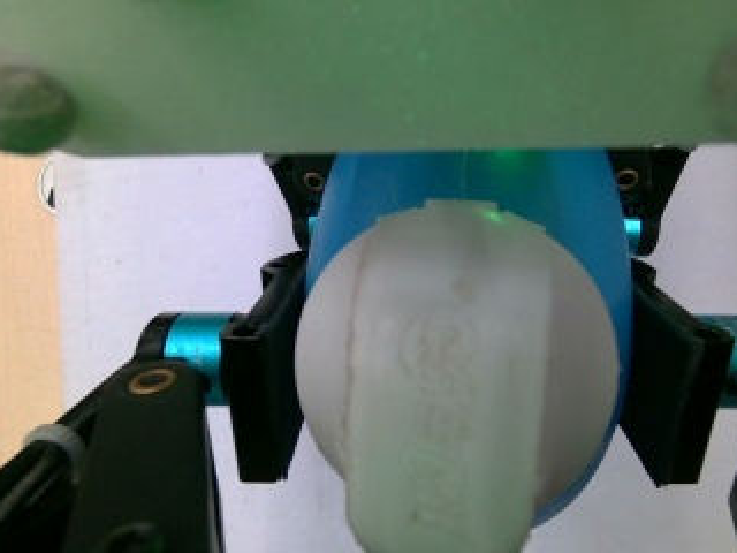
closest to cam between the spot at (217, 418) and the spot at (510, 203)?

In the comparison between the spot at (217, 418) and the spot at (510, 203), the closer to the camera is the spot at (510, 203).

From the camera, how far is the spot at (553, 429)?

The range from the camera to the spot at (553, 429) is 0.066 m.

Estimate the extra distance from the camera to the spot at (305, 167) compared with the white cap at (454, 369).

Taking the white cap at (454, 369) as the reference, the spot at (305, 167) is farther away by 0.090 m.

